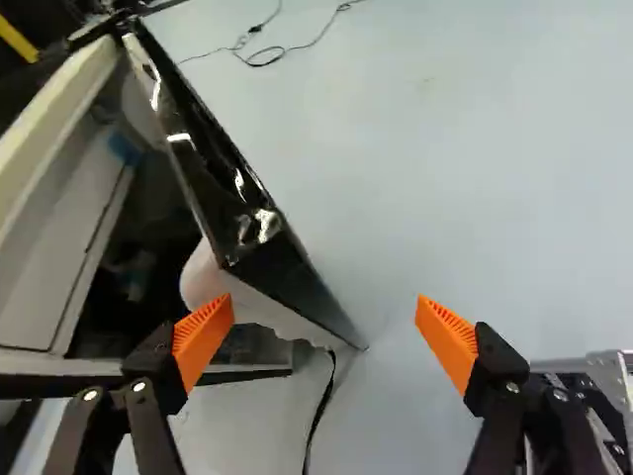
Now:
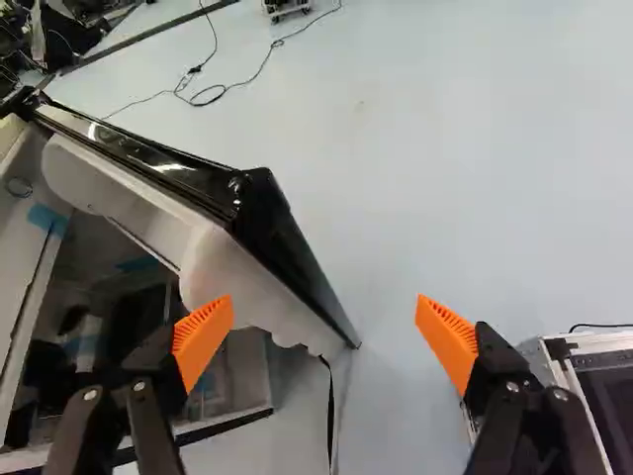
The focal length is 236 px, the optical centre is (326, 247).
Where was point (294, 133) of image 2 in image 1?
[348, 105]
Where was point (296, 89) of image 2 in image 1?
[357, 59]
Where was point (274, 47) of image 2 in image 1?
[340, 10]
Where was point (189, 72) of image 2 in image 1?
[249, 31]
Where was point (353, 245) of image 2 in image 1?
[394, 230]
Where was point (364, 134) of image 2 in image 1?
[424, 115]
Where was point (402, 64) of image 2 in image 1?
[478, 43]
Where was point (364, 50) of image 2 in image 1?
[437, 24]
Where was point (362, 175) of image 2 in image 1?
[415, 159]
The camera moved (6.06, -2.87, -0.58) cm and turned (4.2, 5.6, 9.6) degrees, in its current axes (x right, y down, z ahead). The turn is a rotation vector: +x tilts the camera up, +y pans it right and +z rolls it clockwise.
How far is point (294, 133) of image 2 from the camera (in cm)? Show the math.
Match in image 1: (348, 105)
Lens distortion: small
With the camera's turn undone = (348, 105) rotated by (-4.2, -5.6, -9.6) degrees = (303, 128)
Disparity in x = 303 - 294 = 9 px, too small to triangulate
Depth by eye: about 145.1 cm
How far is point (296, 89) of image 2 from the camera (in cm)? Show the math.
Match in image 1: (357, 59)
Lens distortion: small
With the camera's turn undone = (357, 59) rotated by (-4.2, -5.6, -9.6) degrees = (304, 85)
Disparity in x = 304 - 296 = 8 px, too small to triangulate
Depth by eye: about 169.3 cm
